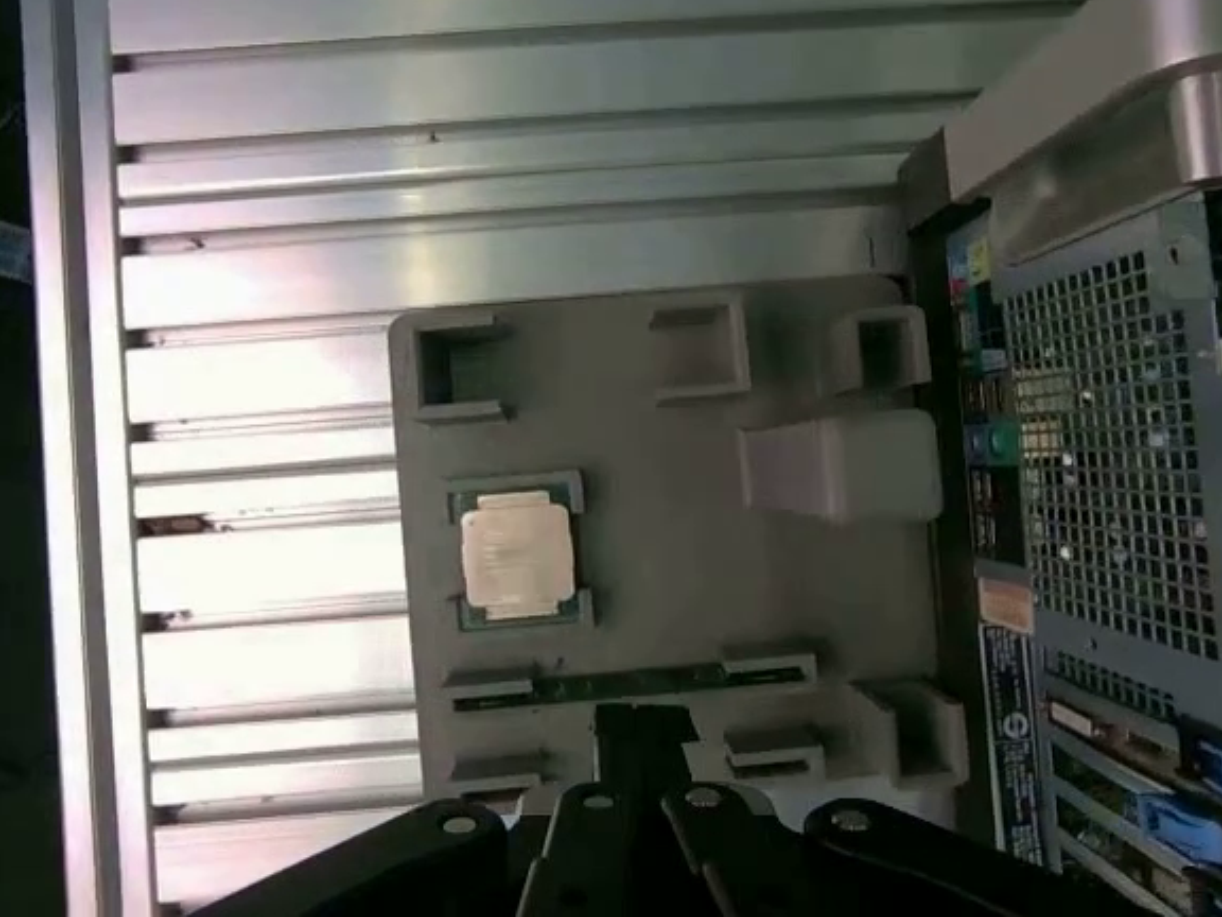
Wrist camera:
Judging by the photo, is the cpu more to the left or more to the right than the computer case seen at x=1119, y=429?
(a) right
(b) left
(b)
As the image shows it, is the grey tray seen at x=758, y=601 left or right of the computer case seen at x=1119, y=429?
(a) left
(b) right
(a)
Compared to the computer case seen at x=1119, y=429, which way vertically is the grey tray seen at x=758, y=601 in the image, down or up?
(a) up
(b) down
(b)
Considering only width, is the cpu too wide to pass between fingers opened to 30 mm?
(a) Yes
(b) No
(a)
